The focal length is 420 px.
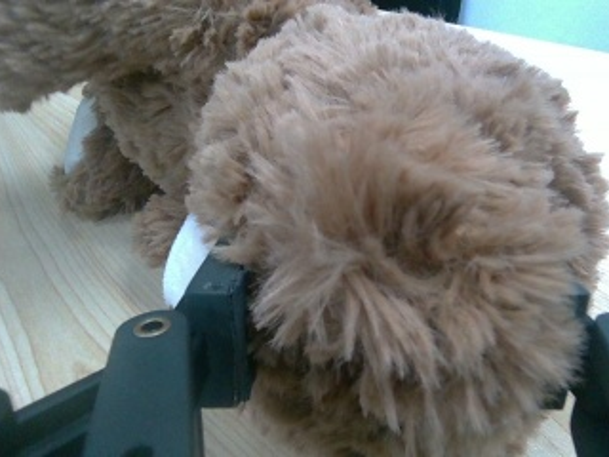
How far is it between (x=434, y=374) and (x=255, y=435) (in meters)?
0.10

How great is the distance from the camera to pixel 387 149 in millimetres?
64

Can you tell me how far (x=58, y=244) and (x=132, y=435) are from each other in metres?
0.22

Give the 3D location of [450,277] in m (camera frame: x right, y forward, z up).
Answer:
(0.022, 0.062, -0.007)

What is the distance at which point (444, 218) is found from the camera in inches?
2.44

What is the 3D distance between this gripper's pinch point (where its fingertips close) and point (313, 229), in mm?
49

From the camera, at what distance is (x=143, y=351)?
6.3 centimetres

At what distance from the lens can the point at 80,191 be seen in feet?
0.79

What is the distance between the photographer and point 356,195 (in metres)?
0.06

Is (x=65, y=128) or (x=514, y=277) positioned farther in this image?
(x=65, y=128)

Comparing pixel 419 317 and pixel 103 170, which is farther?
pixel 103 170

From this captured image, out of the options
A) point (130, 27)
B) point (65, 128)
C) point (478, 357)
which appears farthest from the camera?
point (65, 128)

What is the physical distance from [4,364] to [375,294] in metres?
0.18

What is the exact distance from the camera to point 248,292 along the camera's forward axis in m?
0.07

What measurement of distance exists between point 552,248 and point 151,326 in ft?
0.21

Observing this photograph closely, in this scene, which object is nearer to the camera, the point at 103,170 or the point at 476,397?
the point at 476,397

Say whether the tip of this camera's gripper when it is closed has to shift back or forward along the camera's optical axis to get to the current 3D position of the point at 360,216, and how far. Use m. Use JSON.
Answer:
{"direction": "back", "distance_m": 0.048}

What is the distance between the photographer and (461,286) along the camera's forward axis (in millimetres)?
61

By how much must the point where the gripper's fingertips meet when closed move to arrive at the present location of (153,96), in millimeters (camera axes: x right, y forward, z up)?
(-79, 66, 62)

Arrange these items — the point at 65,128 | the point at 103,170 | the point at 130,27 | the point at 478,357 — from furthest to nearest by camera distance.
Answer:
the point at 65,128 → the point at 103,170 → the point at 130,27 → the point at 478,357

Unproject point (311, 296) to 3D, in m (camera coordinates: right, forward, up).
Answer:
(0.001, 0.064, -0.010)

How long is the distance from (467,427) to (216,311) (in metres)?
0.04

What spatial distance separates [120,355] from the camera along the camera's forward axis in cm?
6.2

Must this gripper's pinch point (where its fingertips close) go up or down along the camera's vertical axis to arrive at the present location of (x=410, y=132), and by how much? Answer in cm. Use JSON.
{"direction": "up", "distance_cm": 2.2}

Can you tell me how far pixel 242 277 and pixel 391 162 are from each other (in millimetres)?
32

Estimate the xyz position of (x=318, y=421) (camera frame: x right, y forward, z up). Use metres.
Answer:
(0.003, 0.070, -0.033)

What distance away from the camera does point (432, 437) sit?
2.38 inches
